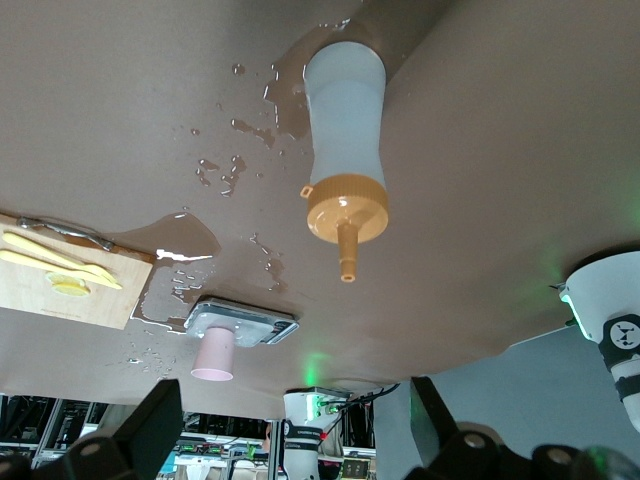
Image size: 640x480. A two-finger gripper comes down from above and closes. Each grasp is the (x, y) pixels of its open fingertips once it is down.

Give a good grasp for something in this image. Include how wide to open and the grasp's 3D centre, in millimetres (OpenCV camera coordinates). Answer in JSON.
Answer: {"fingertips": [[305, 226], [392, 228]], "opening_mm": 54, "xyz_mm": [16, -9, 240]}

